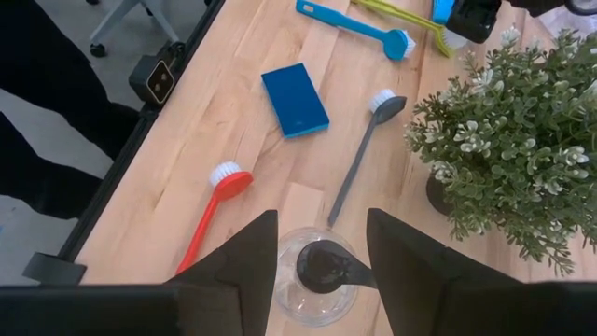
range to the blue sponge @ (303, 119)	40 cm
